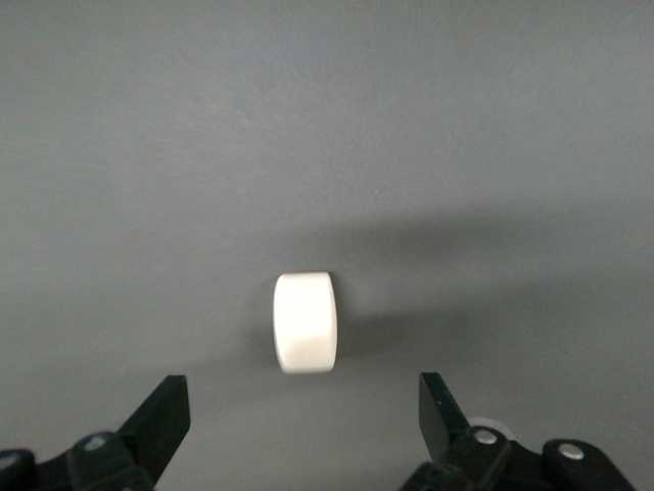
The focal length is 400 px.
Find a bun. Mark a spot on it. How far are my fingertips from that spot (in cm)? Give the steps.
Where the fingertips would meet: at (305, 399), depth: about 16.4 cm
Bun: at (306, 321), depth: about 23.0 cm
Ahead = object depth - fingertip depth = 23.0 - 16.4 = 6.6 cm
Right of the fingertips: about -0.4 cm
Down from the fingertips: about -2.1 cm
Total distance = sqrt(ahead^2 + right^2 + down^2) = sqrt(6.6^2 + (-0.4)^2 + (-2.1)^2) = 6.9 cm
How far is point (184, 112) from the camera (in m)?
0.25
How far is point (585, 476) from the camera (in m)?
0.09
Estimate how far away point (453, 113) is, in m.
0.25
